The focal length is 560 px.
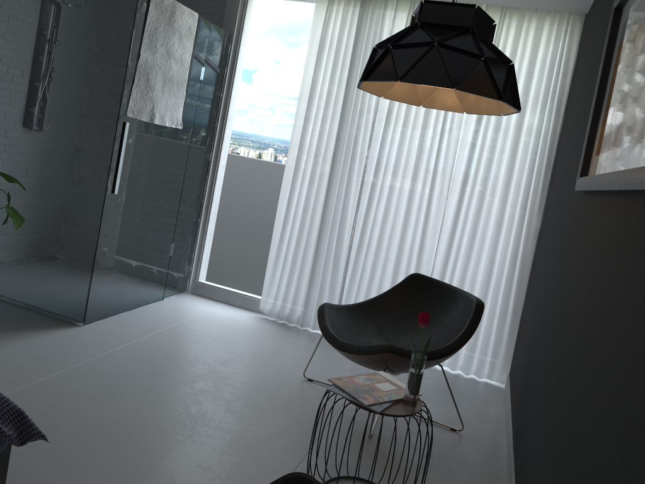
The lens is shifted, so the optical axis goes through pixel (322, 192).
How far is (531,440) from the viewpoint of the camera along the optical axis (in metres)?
2.12

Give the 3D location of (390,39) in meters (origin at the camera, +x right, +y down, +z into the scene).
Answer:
(0.24, -0.55, 2.01)

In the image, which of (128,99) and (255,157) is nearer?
(128,99)

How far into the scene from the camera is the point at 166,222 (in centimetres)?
404

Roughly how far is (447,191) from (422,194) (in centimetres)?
17

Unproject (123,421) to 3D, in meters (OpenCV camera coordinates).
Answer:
(-0.86, 0.99, 2.41)

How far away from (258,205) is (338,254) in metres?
0.79

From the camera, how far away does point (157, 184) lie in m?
3.84

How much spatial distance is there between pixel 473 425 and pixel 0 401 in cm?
242

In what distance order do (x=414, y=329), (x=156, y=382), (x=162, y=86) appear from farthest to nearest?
1. (x=162, y=86)
2. (x=414, y=329)
3. (x=156, y=382)

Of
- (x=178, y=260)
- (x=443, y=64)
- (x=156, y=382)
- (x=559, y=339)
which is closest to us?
(x=443, y=64)

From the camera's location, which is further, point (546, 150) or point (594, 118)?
point (546, 150)

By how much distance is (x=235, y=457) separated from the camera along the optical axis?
2298mm

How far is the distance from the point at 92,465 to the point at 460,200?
8.67 ft

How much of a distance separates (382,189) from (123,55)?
1.91m

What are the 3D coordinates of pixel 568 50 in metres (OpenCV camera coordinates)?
(1.60, -0.92, 3.61)

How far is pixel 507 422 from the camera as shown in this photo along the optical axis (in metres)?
3.06

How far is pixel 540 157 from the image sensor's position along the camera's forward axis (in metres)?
3.66

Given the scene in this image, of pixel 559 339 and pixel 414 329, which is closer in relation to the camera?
pixel 559 339

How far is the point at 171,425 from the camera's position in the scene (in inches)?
96.4

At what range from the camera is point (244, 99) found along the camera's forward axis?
175 inches

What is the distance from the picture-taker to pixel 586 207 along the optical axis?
1.98 m

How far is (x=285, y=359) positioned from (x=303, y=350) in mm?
246
